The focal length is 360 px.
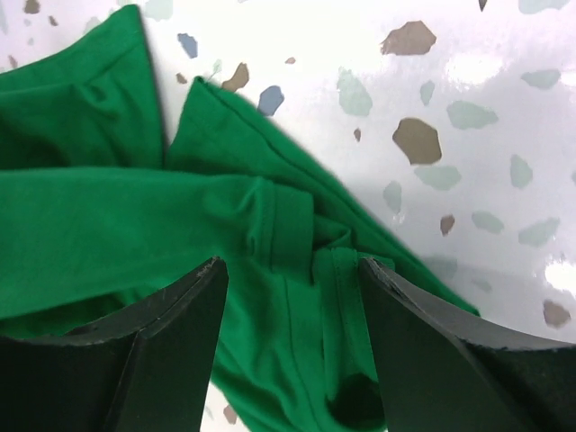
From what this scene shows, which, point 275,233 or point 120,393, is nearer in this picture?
point 120,393

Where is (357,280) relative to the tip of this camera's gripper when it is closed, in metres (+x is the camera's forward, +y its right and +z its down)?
(0.011, 0.030, 0.009)

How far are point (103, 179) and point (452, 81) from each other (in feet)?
0.49

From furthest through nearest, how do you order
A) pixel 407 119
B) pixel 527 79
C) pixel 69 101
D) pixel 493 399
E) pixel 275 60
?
pixel 69 101
pixel 275 60
pixel 407 119
pixel 527 79
pixel 493 399

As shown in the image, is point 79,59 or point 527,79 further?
point 79,59

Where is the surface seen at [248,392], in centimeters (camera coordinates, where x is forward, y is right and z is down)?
(19.8, -2.6, 9.6)

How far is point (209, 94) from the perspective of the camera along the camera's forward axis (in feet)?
0.59

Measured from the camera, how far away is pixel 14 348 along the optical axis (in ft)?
0.14

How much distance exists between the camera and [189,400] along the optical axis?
0.10 meters

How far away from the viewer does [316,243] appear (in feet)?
0.55

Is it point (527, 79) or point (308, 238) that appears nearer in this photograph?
point (527, 79)

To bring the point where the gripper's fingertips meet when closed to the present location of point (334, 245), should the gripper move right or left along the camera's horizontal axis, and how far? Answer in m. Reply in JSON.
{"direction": "right", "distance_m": 0.019}

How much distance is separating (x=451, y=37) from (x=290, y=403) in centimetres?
18.1

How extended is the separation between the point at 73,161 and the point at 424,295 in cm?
20.7

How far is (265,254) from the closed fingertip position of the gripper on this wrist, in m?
0.02

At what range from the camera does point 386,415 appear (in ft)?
0.36

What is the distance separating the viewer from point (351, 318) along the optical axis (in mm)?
162

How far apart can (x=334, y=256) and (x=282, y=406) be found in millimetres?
94

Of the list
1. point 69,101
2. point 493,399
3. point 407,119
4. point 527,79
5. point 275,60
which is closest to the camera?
point 493,399

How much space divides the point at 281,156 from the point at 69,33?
0.17 metres

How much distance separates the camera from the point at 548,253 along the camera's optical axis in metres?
0.13

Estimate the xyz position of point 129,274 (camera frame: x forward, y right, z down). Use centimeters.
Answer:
(16.8, -7.9, 2.5)

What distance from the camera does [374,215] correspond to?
15.9 centimetres

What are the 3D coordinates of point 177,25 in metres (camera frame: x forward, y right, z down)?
(0.181, -0.061, -0.101)

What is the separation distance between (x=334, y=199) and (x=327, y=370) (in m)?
0.08

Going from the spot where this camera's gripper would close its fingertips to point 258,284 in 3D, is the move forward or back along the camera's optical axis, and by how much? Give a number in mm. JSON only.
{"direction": "forward", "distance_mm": 25}

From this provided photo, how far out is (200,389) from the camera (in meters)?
0.11
